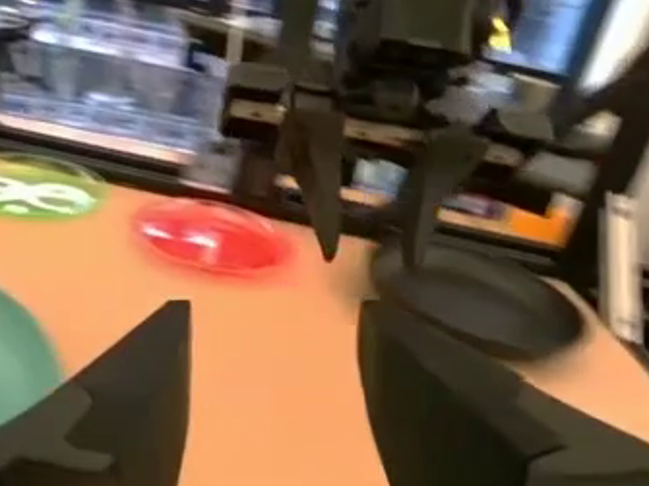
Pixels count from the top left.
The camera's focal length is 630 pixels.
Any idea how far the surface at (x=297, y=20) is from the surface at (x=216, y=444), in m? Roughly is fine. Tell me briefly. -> Approximately 0.43 m.
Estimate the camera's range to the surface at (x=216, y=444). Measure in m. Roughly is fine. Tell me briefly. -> 0.35 m from the camera.
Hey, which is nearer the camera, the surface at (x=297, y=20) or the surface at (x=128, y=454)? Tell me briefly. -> the surface at (x=128, y=454)
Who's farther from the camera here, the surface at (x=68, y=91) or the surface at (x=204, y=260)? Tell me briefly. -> the surface at (x=68, y=91)
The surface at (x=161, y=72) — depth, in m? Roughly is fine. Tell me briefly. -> About 3.12 m from the camera.
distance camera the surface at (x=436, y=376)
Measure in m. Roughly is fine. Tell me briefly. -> That's 0.08 m.
